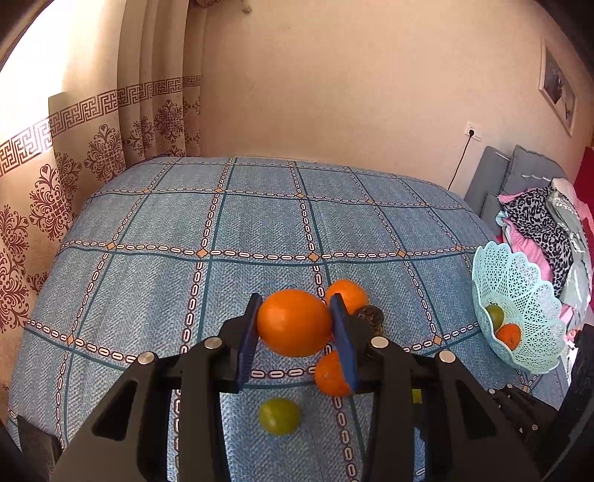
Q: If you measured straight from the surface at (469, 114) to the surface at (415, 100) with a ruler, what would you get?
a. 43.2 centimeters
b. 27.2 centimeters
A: a. 43.2 centimeters
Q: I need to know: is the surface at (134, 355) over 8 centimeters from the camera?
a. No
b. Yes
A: b. Yes
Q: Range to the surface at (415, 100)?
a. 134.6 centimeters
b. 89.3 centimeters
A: b. 89.3 centimeters
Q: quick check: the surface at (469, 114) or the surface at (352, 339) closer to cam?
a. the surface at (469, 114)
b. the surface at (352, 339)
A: b. the surface at (352, 339)
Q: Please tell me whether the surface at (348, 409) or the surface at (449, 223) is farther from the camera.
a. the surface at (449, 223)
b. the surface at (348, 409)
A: a. the surface at (449, 223)
